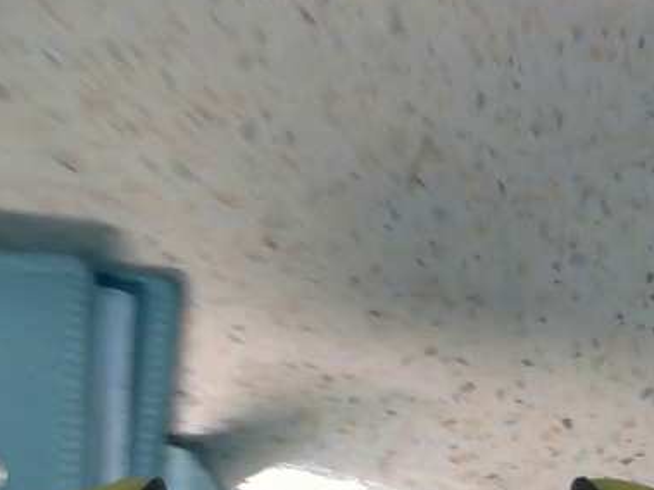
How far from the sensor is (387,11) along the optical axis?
0.16 meters

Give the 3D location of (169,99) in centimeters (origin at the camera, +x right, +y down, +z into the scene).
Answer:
(-3.8, -3.5, 16.6)

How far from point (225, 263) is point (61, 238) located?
4.2cm

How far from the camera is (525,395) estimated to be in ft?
0.53

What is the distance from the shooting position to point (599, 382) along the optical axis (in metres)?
0.16

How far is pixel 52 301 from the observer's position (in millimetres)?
158

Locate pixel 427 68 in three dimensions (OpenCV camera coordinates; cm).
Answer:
(2.4, -4.2, 16.0)

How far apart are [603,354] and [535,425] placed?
0.02 m

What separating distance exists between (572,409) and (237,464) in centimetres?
8.4

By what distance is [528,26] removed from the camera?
15.7 centimetres

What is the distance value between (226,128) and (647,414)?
4.87 inches

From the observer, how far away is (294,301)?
6.54 inches

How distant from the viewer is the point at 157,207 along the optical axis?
16.8cm

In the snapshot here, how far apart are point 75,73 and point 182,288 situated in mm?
59

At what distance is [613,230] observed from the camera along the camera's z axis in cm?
15.8

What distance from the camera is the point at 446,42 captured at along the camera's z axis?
159 millimetres

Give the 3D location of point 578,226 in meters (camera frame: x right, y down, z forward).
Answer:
(0.060, -0.004, 0.158)

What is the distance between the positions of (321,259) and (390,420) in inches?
1.70
